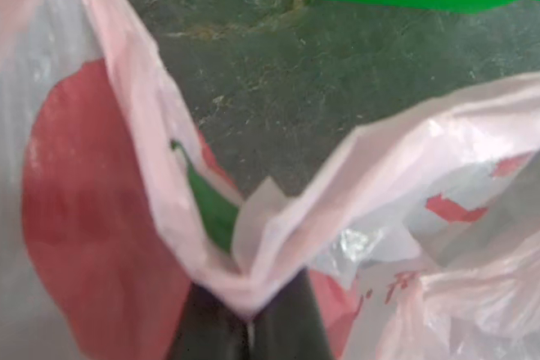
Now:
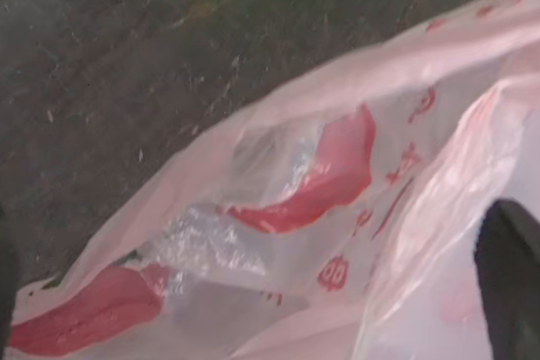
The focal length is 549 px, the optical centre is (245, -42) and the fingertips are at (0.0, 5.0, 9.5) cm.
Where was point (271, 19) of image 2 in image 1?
[268, 73]
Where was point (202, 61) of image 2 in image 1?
[185, 85]
